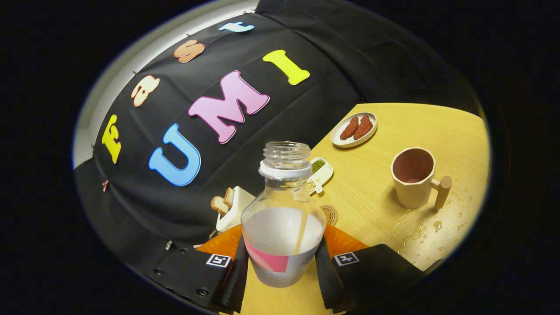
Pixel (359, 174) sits 362 mm from the camera.
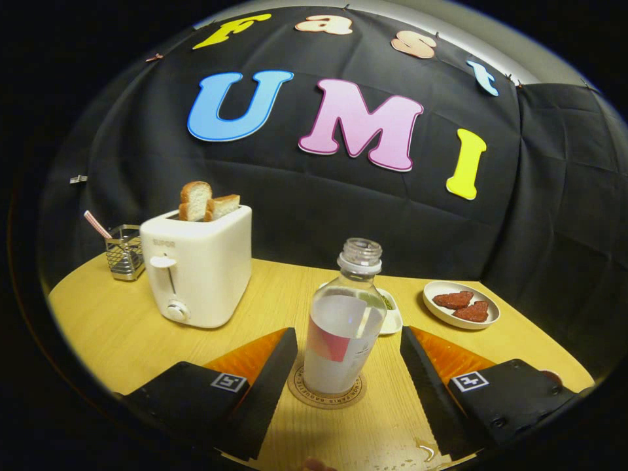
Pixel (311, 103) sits 511 mm from the camera.
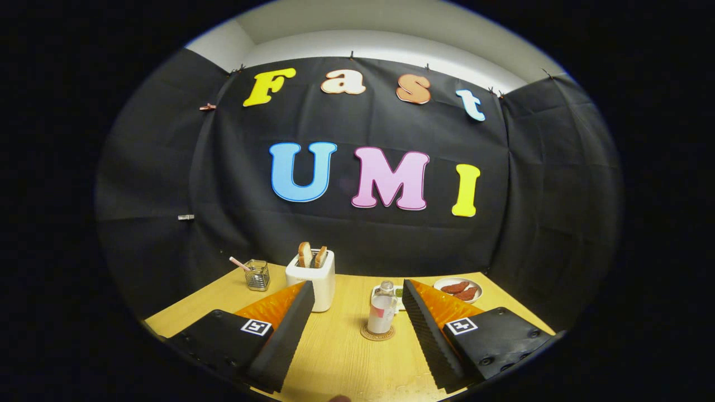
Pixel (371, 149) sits 790 mm from the camera.
